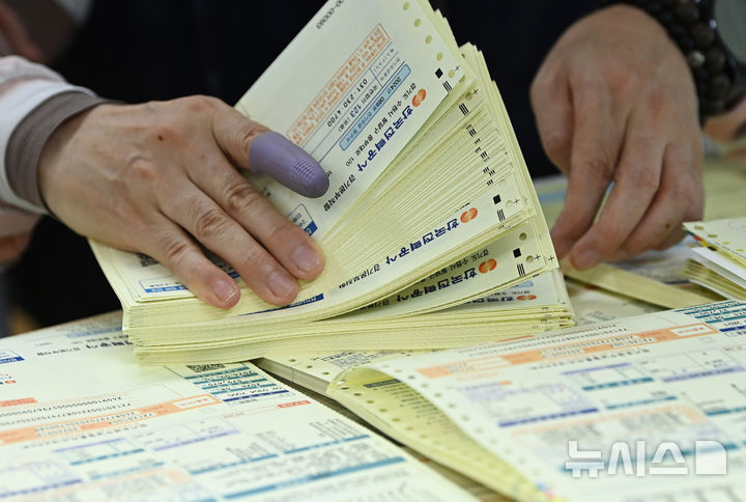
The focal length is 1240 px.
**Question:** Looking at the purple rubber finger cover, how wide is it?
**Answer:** I'd say 19 mm.

